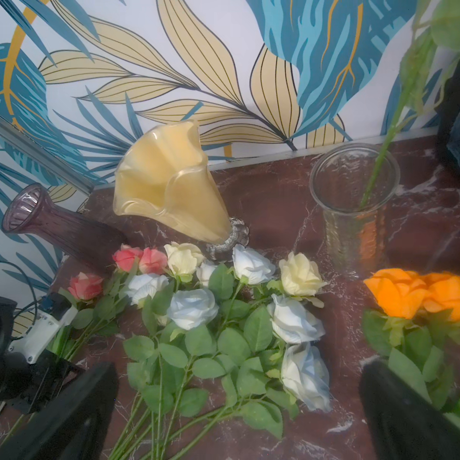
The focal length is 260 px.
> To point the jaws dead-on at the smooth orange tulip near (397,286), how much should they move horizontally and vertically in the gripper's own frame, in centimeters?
right: 19.6 / down: 11.6
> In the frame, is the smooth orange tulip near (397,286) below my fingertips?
no
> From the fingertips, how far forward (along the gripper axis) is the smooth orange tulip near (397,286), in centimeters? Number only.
19.2
